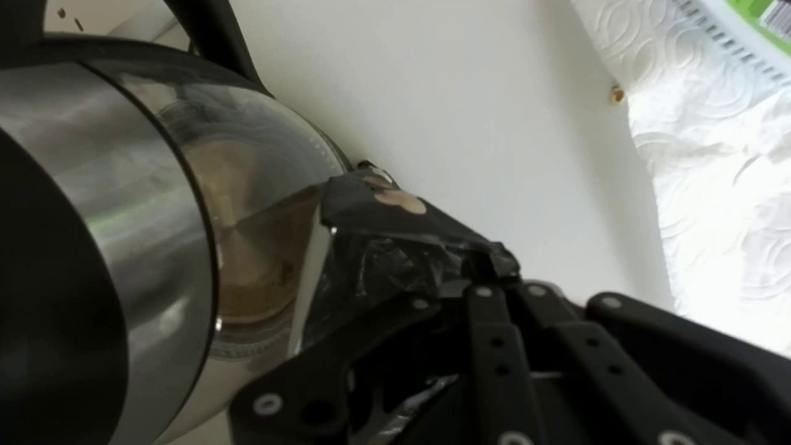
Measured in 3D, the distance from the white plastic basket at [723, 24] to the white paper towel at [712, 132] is fifty-five millimetres.
